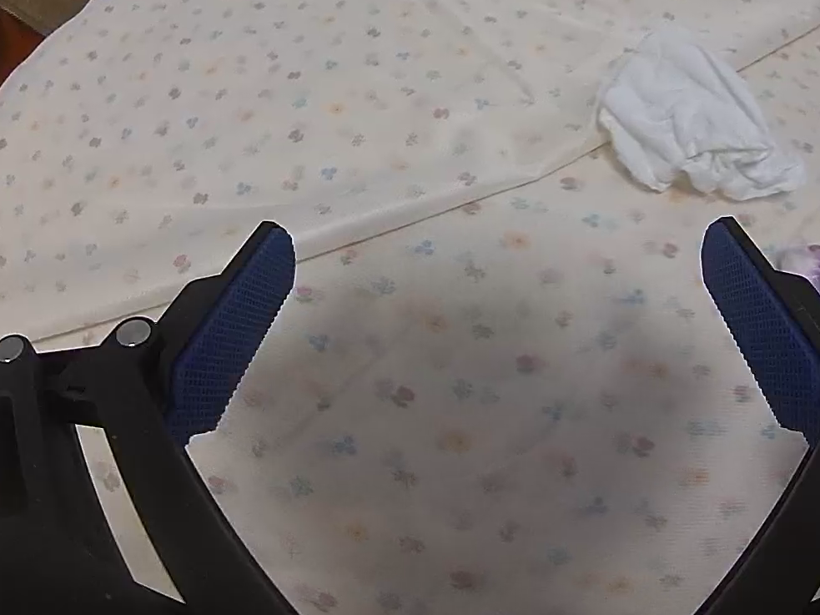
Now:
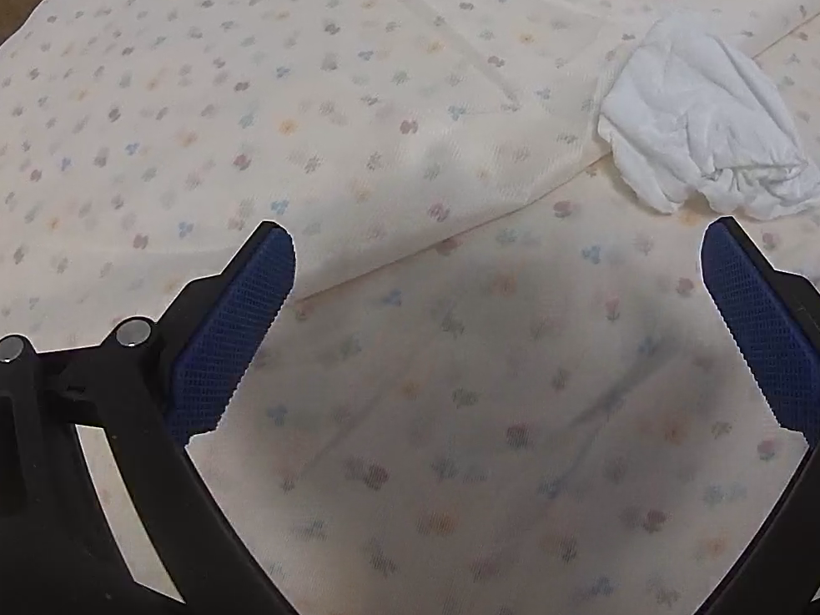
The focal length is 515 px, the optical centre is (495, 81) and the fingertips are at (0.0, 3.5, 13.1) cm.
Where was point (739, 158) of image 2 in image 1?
[715, 142]
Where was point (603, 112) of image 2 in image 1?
[604, 104]
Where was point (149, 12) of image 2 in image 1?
[204, 10]
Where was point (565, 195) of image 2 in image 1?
[570, 172]
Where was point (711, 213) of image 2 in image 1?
[694, 192]
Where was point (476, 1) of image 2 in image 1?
[498, 15]
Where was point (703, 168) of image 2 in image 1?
[686, 151]
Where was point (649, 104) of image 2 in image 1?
[641, 98]
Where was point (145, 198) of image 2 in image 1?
[204, 163]
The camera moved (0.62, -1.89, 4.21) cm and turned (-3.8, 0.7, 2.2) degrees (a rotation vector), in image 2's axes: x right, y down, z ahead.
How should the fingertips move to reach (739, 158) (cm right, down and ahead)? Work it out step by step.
Match in image 1: (715, 142)
Lens distortion: large, but it has little effect on this depth
With the camera's turn undone = (715, 142) rotated by (3.8, -0.7, -2.2) degrees = (708, 99)
Shift in y = 99 − 158 = -59 px
Pixels from centre = 99 − 81 = 18 px
Depth = (focal length × move down − pixels from centre × move ahead) / shift = (515 × (-1.89) − 18 × 4.21) / (-59) = (-973.35 − 75.78) / (-59) = -1049.13 / (-59) = 17.8 cm
Right of the camera ≈ 9.3 cm
Down from the camera ≈ 2.9 cm
From the fingertips = (right, down, depth) − fingertips = (9.3, 2.9, 17.8) − (0.0, 3.5, 13.1) = (9.3, -0.6, 4.7) cm
Between the fingers? no
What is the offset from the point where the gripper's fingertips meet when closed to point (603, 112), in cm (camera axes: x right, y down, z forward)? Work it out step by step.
Match in image 1: (604, 104)
Lens distortion: small
With the camera's turn undone = (604, 104) rotated by (3.8, -0.7, -2.2) degrees = (598, 66)
Shift in y = 66 − 112 = -46 px
Pixels from centre = 66 − 81 = -15 px
Depth = (focal length × move down − pixels from centre × move ahead) / shift = (515 × (-1.89) − (-15) × 4.21) / (-46) = (-973.35 − (-63.15)) / (-46) = -910.2 / (-46) = 19.8 cm
Right of the camera = (x − centre x) × depth / focal length = (603 − 495) × 19.8 / 515 = 4.2 cm
Down from the camera = (y − centre y) × depth / focal length = (112 − 81) × 19.8 / 515 = 1.2 cm
From the fingertips = (right, down, depth) − fingertips = (4.2, 1.2, 19.8) − (0.0, 3.5, 13.1) = (4.2, -2.3, 6.7) cm
Between the fingers? no
